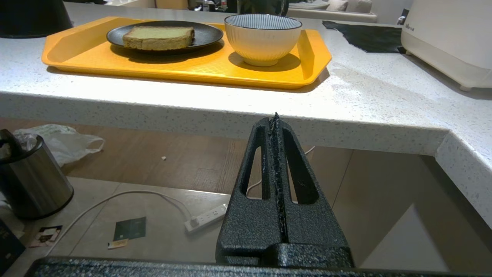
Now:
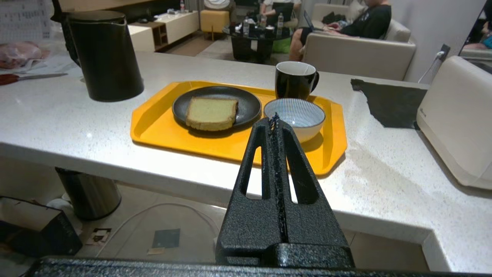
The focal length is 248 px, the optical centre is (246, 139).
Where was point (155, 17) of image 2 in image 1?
[104, 1]
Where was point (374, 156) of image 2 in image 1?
[362, 73]
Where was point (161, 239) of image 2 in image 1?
[124, 230]
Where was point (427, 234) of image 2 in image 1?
[442, 138]
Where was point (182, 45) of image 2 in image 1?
hidden
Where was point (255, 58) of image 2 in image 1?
hidden
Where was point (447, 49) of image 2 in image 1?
[407, 12]
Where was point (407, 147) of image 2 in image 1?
[396, 65]
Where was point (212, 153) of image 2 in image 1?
[159, 72]
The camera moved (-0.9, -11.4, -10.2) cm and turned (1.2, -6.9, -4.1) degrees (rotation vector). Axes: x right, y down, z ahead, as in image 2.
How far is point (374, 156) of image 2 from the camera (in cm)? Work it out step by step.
Match in image 1: (362, 73)
Lens distortion: small
Without the rotation = (362, 73) rotated by (-1.2, 6.9, 4.1) degrees = (405, 84)
Disparity in y = 84 − 156 = -72 px
Pixels from centre = 84 − 139 = -55 px
Depth = (focal length × move down − pixels from centre × move ahead) / disparity = (248 × (-11.4) − (-55) × (-10.2)) / (-72) = (-2827.2 − 561) / (-72) = -3388.2 / (-72) = 47.1 cm
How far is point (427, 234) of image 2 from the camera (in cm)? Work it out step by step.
Match in image 1: (442, 138)
Lens distortion: small
Without the rotation = (442, 138) rotated by (-1.2, 6.9, 4.1) degrees = (495, 160)
Disparity in y = 160 − 234 = -74 px
Pixels from centre = 160 − 139 = 21 px
Depth = (focal length × move down − pixels from centre × move ahead) / disparity = (248 × (-11.4) − 21 × (-10.2)) / (-74) = (-2827.2 − (-214.2)) / (-74) = -2613 / (-74) = 35.3 cm
